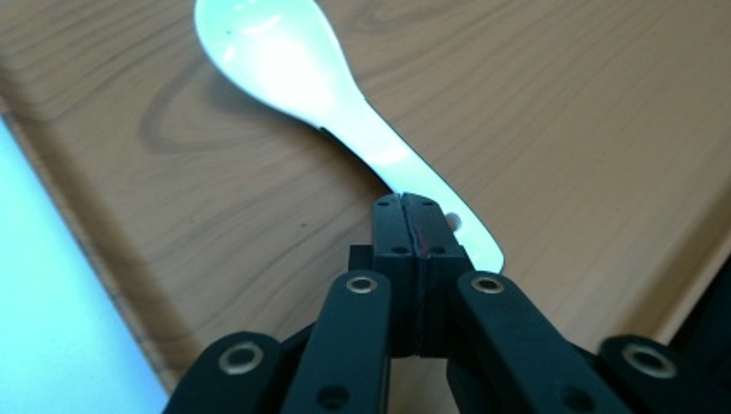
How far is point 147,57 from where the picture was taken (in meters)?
0.14

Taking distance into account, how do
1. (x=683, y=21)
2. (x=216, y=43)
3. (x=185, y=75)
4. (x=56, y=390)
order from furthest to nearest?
(x=683, y=21), (x=185, y=75), (x=216, y=43), (x=56, y=390)

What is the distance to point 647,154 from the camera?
5.45 inches

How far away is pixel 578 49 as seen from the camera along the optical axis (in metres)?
0.16

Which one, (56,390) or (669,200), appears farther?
(669,200)

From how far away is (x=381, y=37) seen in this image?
158 mm

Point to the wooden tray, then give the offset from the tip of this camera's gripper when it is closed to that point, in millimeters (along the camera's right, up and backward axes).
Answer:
(561, 130), offset (65, 37, -28)

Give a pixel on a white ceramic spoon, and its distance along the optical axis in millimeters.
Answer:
(285, 61), 124 millimeters

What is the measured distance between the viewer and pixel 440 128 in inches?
5.44

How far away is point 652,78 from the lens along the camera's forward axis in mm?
157

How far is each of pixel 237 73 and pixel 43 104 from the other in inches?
2.99

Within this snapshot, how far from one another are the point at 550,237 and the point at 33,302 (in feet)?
0.51

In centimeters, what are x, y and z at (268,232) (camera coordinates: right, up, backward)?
(-3.0, -0.8, -11.6)

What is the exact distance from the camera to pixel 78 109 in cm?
13.3

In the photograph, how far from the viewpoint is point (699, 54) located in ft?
0.54

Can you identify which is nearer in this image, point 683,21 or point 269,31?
point 269,31

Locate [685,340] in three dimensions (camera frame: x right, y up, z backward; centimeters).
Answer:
(9.1, -3.8, -10.6)

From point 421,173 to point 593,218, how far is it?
6.5cm

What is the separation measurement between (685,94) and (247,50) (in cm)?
17.4
